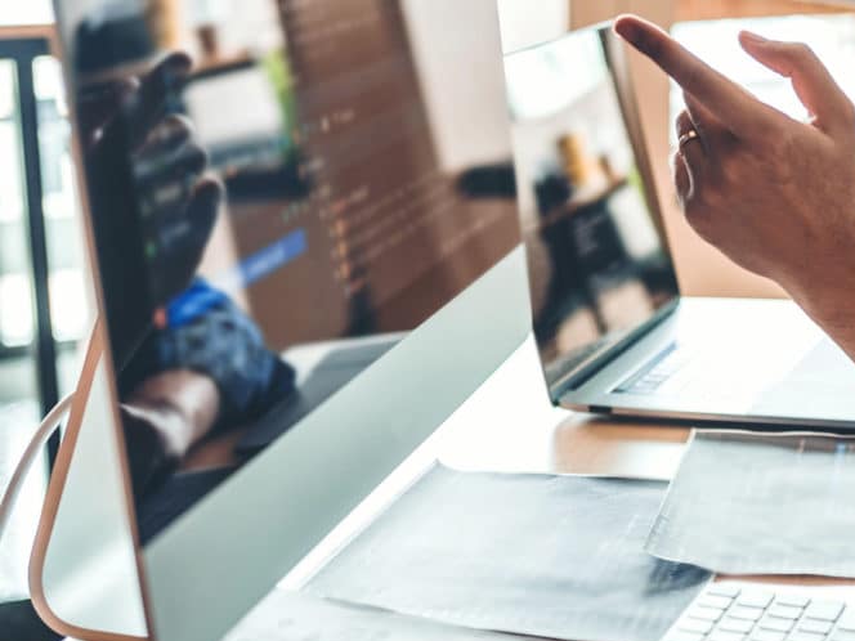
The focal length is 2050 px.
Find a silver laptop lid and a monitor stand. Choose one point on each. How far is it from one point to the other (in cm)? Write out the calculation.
Silver laptop lid: pixel (585, 205), depth: about 141.1 cm
Monitor stand: pixel (89, 524), depth: about 106.5 cm
Gap across the image: about 32.0 cm
Depth gap = 141.1 - 106.5 = 34.6 cm
Straight-line distance = sqrt(gap across the image^2 + depth gap^2) = sqrt(32.0^2 + 34.6^2) = 47.1 cm
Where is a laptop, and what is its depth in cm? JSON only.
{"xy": [636, 278], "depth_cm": 148.6}
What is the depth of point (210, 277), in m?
0.907
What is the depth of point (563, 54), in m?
1.387
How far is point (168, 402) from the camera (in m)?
0.885
